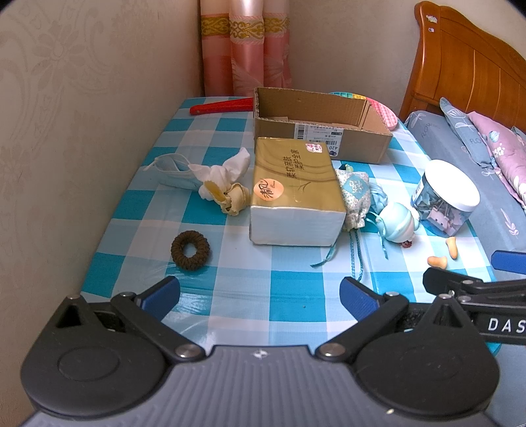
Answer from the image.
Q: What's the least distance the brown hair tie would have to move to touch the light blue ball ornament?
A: approx. 19 centimetres
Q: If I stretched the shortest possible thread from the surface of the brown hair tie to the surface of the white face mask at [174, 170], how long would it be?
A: approx. 7 centimetres
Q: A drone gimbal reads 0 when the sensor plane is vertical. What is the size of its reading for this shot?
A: approx. 48°
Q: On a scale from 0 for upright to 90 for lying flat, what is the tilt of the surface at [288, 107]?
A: approx. 1°
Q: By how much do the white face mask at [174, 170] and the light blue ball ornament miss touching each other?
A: approx. 22 centimetres
